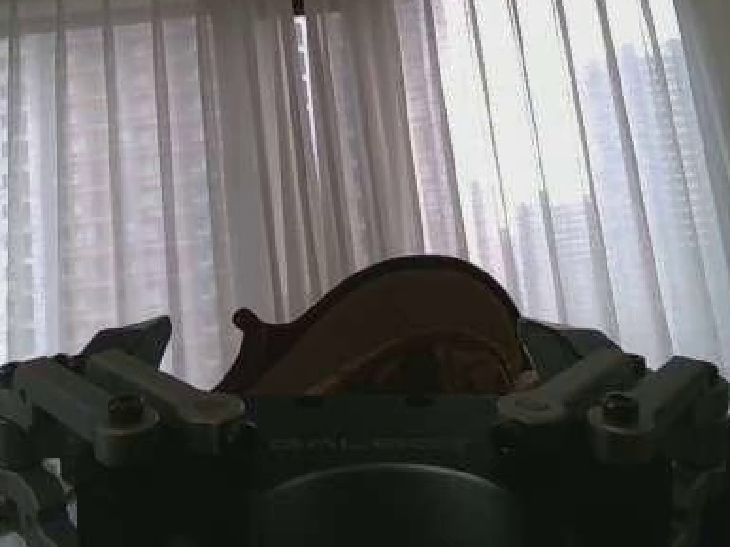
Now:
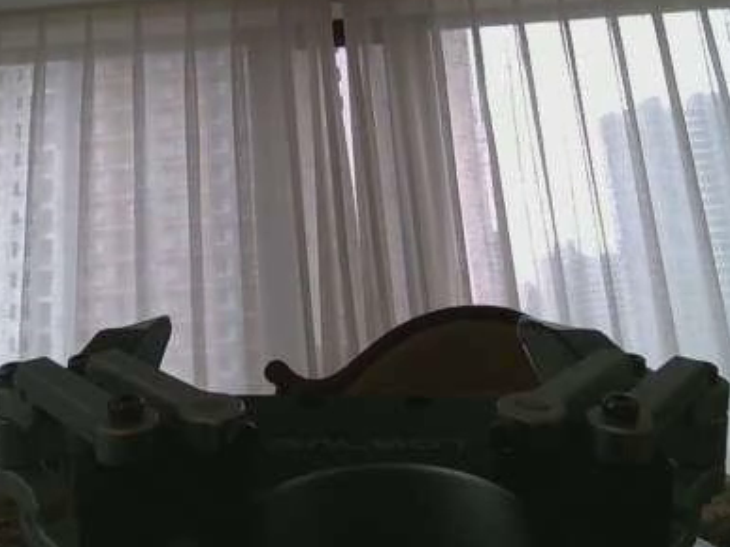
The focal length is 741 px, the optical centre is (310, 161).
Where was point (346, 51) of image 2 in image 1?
[305, 20]
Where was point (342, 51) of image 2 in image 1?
[301, 20]
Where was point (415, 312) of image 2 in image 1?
[372, 260]
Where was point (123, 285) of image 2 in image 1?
[102, 245]
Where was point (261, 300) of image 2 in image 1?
[231, 255]
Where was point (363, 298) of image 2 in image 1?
[324, 250]
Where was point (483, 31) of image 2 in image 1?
out of view
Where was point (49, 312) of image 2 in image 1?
[32, 273]
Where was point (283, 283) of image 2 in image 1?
[251, 239]
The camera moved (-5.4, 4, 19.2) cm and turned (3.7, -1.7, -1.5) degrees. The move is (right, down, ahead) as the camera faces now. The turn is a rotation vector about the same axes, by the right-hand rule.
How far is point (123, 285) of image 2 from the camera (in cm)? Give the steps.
Match in image 1: (102, 245)
Lens distortion: small
Corrected for the turn = (102, 245) rotated by (-3.7, 1.7, 1.5) degrees = (121, 288)
Shift in y = 288 - 285 = 3 px, too small to triangulate
Estimated depth ~ 259.6 cm
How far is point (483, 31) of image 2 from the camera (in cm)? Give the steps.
Match in image 1: out of view, so can't triangulate
Estimated depth ~ 282.6 cm
